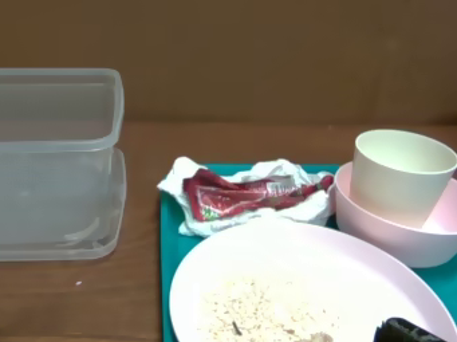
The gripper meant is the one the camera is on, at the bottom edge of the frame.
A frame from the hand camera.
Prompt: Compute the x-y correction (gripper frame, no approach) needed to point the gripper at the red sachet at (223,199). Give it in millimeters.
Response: The alignment correction needed for the red sachet at (223,199) in the end effector's frame is 47 mm to the right and 111 mm down.

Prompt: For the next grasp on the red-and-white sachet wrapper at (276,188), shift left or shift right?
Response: Right, as far as I can tell.

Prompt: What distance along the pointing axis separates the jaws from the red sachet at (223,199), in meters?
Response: I'd say 0.269 m.

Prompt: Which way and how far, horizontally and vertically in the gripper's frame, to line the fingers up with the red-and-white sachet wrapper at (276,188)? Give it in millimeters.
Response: You'd move 98 mm to the right and 110 mm down.

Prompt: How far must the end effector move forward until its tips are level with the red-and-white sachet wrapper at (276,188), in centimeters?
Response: Roughly 28.6 cm.

